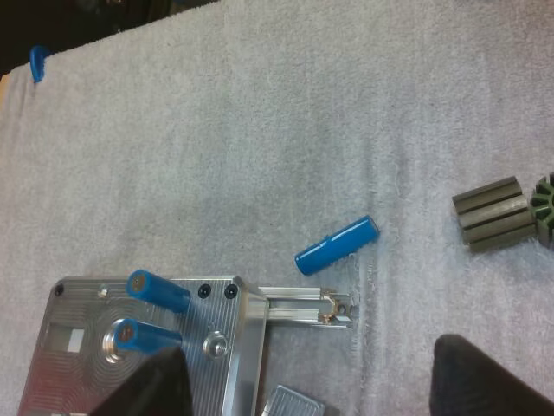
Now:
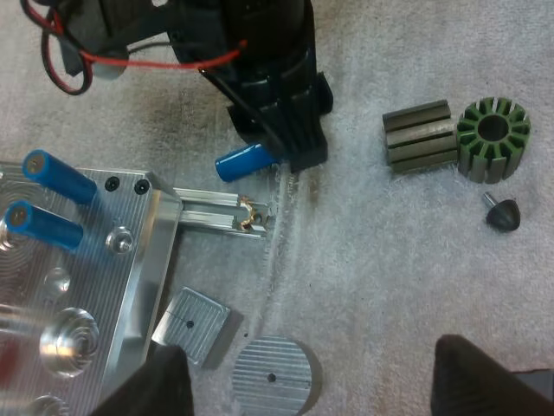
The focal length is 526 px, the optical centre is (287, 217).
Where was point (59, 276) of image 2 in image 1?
hidden
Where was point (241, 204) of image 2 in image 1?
[324, 296]
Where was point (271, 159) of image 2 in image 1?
[348, 249]
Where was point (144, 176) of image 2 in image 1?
[232, 281]
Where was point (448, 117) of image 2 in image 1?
[520, 193]
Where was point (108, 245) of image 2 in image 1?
[205, 351]
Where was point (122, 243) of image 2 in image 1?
[217, 346]
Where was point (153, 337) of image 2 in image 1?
out of view
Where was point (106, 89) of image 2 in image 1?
[190, 201]
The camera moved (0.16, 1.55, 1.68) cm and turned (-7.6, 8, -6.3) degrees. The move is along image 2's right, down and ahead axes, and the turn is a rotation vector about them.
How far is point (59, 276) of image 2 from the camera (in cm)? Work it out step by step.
Same point in image 1: hidden, so can't triangulate
Depth ≈ 33.5 cm
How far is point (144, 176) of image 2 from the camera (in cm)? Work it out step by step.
Same point in image 1: (232, 281)
Lens distortion: small
Without the rotation = (232, 281) rotated by (7.6, -8, 6.3) degrees = (154, 201)
Disparity in y = 201 - 176 = 25 px
Pixels from centre = 201 - 217 = -16 px
Depth = (focal length * move down - pixels from centre * move ahead) / disparity = (526 * 1.55 - (-16) * 1.68) / 25 = (815.3 - (-26.88)) / 25 = 842.18 / 25 = 33.7 cm
